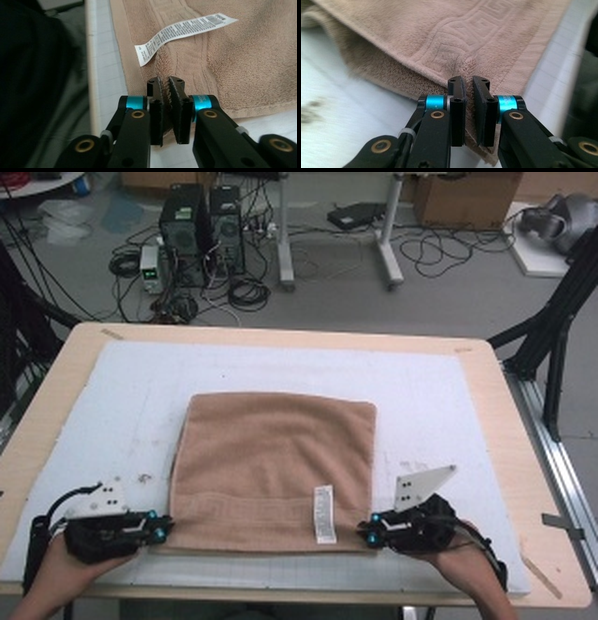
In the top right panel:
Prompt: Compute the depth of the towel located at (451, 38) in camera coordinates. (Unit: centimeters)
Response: 16.0 cm.

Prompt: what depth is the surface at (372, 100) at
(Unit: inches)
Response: 5.2 in.

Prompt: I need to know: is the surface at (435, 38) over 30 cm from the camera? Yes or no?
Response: No.

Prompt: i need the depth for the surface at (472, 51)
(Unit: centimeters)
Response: 15.8 cm.

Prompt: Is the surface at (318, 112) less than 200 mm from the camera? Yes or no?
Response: Yes.

